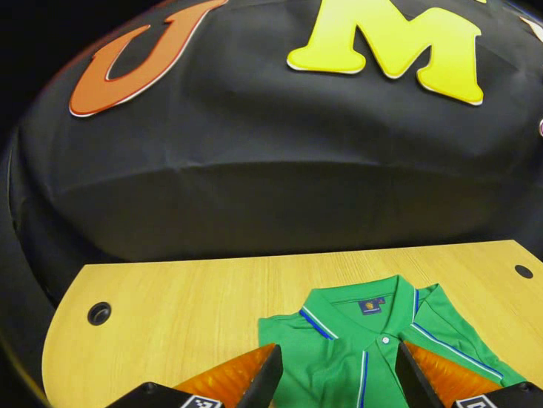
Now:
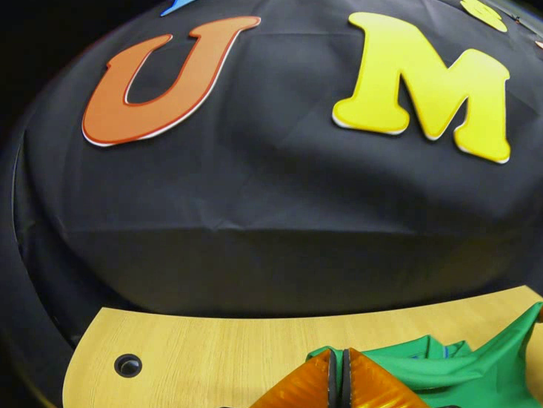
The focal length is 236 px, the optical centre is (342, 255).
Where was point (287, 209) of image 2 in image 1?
[244, 146]
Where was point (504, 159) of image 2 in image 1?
[476, 101]
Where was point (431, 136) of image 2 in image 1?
[391, 75]
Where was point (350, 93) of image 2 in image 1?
[304, 43]
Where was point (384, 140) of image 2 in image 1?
[340, 79]
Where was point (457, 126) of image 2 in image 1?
[420, 68]
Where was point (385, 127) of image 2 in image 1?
[341, 68]
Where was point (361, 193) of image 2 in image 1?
[317, 126]
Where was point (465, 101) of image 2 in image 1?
[428, 47]
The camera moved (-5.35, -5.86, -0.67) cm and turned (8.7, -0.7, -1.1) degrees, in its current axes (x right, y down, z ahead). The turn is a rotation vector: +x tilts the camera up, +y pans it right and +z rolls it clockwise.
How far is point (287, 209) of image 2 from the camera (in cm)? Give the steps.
Match in image 1: (244, 146)
Lens distortion: too large to triangulate
Estimated depth ≈ 30.0 cm
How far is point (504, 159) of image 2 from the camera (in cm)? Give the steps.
Match in image 1: (476, 101)
Lens distortion: too large to triangulate
Estimated depth ≈ 33.2 cm
